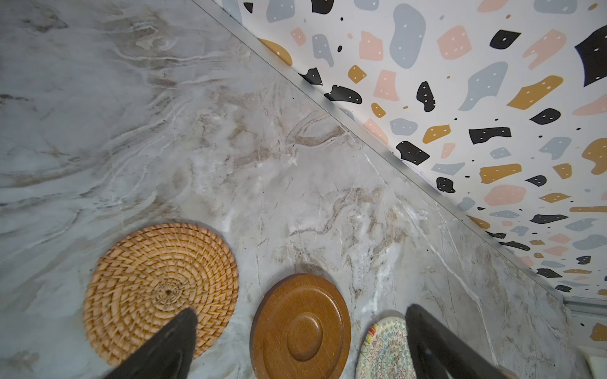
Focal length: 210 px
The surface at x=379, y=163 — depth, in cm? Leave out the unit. 32.3
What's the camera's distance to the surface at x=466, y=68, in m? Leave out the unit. 0.235
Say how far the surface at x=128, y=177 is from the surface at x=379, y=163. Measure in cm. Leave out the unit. 30.3
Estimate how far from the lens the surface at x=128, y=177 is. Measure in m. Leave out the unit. 0.179
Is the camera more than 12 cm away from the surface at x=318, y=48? yes
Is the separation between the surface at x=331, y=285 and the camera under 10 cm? no
